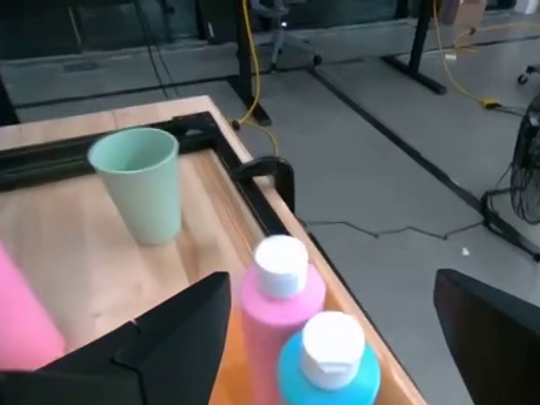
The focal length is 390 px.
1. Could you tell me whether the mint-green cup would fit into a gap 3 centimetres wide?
no
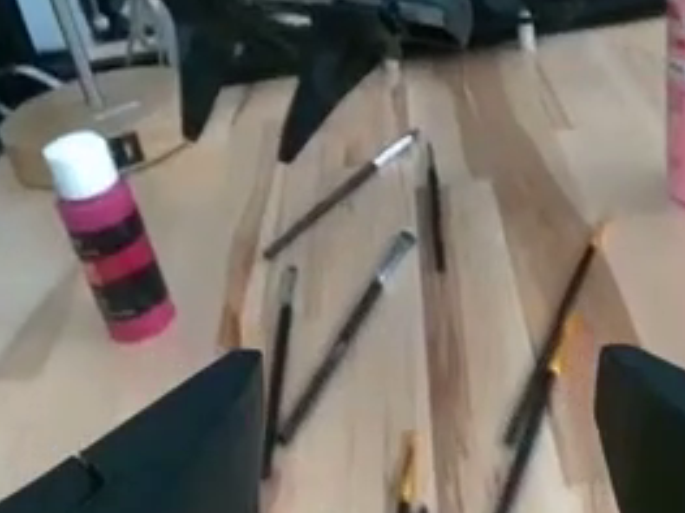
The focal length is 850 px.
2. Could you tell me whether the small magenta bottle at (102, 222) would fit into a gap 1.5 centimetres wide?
no
